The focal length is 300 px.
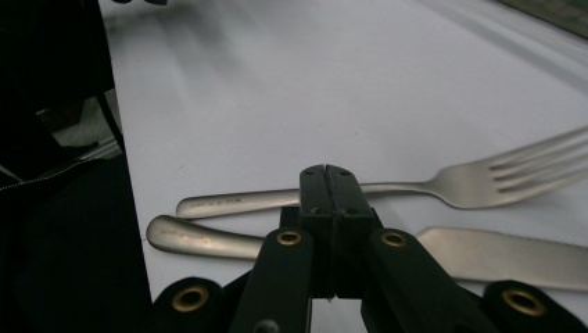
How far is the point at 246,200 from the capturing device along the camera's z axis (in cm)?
16.0

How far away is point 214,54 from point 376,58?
0.132 meters

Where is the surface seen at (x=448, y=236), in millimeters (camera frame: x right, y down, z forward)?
(65, 30, 126)

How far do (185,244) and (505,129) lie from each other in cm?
17.0

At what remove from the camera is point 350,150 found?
0.165 meters

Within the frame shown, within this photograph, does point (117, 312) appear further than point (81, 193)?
No

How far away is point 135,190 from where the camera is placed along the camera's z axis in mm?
185

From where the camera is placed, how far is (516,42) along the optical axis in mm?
179

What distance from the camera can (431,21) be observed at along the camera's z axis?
0.681 ft

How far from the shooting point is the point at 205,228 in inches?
6.08

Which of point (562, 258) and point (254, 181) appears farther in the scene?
point (254, 181)

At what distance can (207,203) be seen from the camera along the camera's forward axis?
0.164m

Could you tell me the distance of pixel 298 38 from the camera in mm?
234

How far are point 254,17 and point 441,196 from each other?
0.220m

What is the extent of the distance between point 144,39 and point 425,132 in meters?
0.271

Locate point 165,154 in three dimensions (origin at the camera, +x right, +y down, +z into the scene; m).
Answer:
(-0.084, -0.007, 0.197)
